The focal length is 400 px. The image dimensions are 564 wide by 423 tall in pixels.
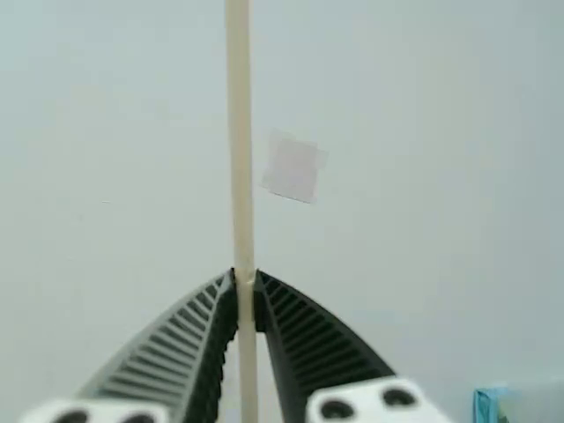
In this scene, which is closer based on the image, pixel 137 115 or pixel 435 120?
pixel 137 115

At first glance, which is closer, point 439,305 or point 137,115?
point 137,115

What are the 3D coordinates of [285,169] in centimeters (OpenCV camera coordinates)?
(0.4, -4.1, 37.9)

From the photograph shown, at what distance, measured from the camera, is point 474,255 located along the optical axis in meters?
0.46

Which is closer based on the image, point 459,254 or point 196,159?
point 196,159

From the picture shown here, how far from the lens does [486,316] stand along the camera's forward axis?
480 mm

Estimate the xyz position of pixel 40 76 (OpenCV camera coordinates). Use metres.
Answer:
(-0.184, -0.105, 0.307)

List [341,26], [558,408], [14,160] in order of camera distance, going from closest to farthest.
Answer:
1. [14,160]
2. [341,26]
3. [558,408]

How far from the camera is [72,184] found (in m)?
0.32

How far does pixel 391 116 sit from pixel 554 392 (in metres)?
0.42

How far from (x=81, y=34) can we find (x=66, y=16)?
0.02m

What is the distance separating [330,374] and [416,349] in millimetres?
412

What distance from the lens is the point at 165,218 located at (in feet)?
1.14

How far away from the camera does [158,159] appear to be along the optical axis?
0.34m

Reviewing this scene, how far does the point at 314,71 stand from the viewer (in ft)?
1.26

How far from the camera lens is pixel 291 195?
0.38 m

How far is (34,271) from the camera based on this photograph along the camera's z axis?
12.48 inches

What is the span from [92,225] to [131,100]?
10.7 centimetres

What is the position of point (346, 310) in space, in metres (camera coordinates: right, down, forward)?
(0.069, 0.102, 0.417)

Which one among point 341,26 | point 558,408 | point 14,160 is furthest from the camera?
point 558,408

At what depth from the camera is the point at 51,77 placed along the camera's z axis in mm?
309

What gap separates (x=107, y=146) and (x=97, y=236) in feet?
0.24

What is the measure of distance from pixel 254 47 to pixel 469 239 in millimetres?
315
